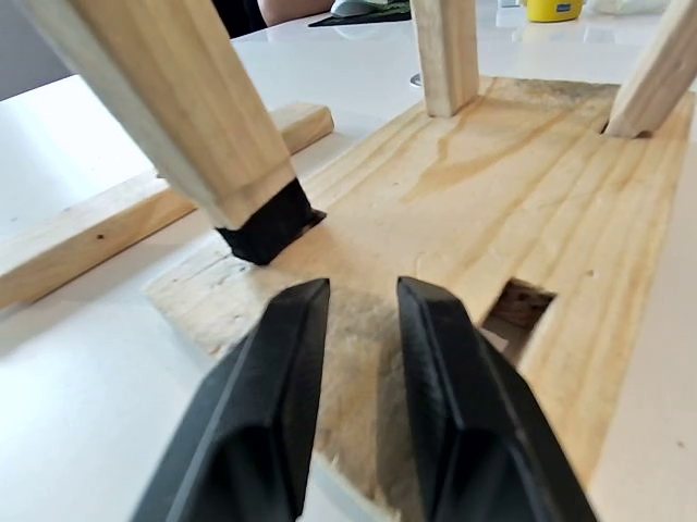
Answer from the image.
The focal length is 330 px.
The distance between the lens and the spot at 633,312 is 9.8 centimeters.
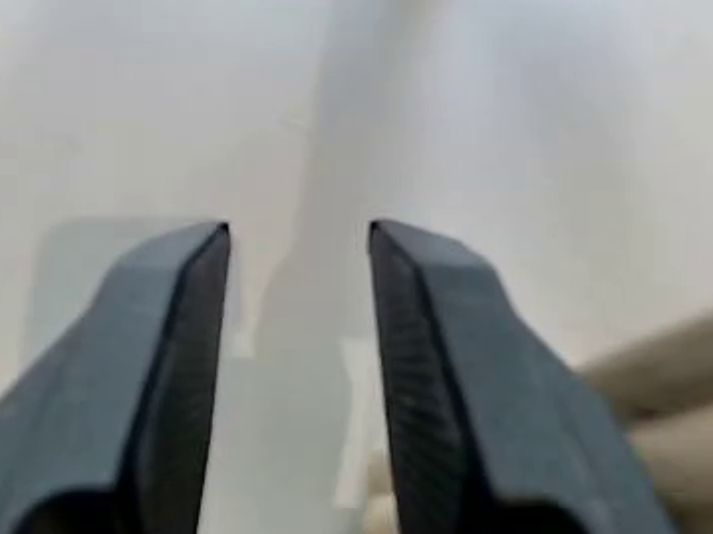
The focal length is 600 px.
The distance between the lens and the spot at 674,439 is 6.7 centimeters.
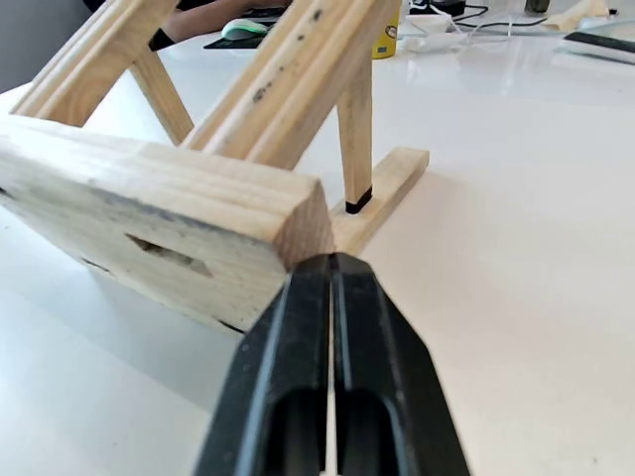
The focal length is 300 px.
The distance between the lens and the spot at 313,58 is 12.7 centimeters.
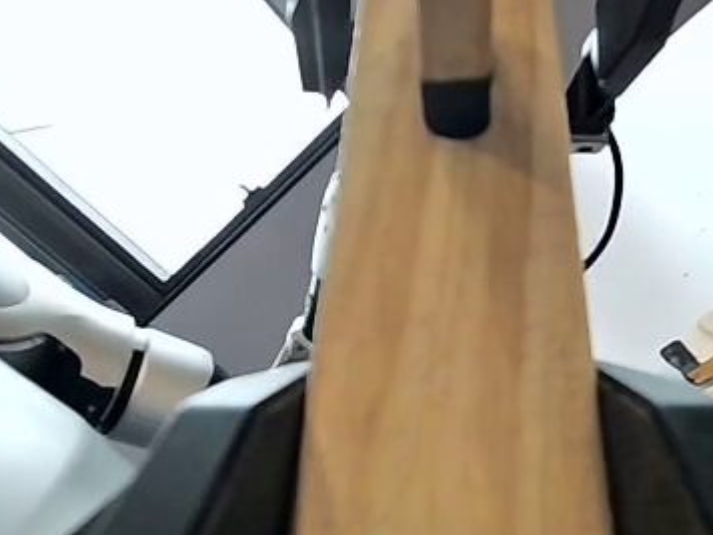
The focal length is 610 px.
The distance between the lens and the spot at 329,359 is 8.8 centimeters.
